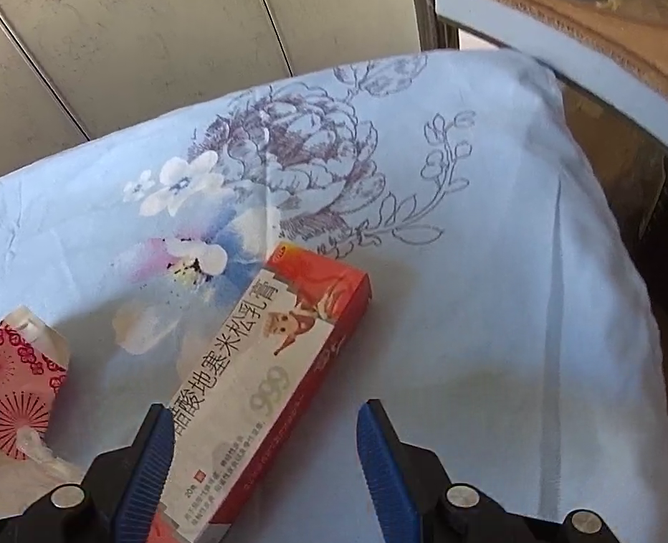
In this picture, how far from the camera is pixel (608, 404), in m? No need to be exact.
About 0.13 meters from the camera.
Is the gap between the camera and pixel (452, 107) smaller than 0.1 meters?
no
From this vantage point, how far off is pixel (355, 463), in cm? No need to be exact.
That's 14 centimeters.
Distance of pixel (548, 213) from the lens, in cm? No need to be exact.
Pixel (548, 213) sits about 18 centimeters away.
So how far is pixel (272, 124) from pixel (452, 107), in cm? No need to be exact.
approx 10 centimeters
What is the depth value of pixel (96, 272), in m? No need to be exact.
Looks like 0.22 meters.
